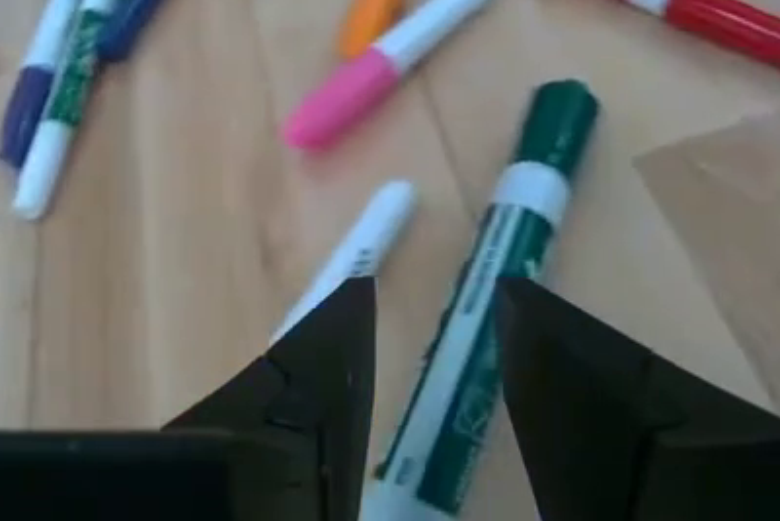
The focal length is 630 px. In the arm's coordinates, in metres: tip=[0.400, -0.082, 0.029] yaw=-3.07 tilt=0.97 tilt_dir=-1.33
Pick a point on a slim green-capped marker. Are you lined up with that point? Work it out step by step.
Slim green-capped marker: pixel (506, 262)
Where the gripper would land if lowered vertically: (461, 355)
Offset right in the image ≈ 0.011 m
Offset up in the image ≈ 0.020 m
Image right, in the arm's axes = (cos(yaw), sin(yaw)) = (cos(-3.07), sin(-3.07)) = (-0.997, -0.072)
Image up, in the arm's axes = (-sin(yaw), cos(yaw)) = (0.072, -0.997)
Move = offset right × image right + offset up × image up = 0.011 × (-0.997, -0.072) + 0.020 × (0.072, -0.997) = (-0.010, -0.021) m
Target = tip + move = (0.400, -0.082) + (-0.010, -0.021) = (0.390, -0.103) m
Distance to move = √((-0.010)² + (-0.021)²) = 0.023 m
Lined up (within 0.02 m)? 0.023 ≥ 0.02, so no
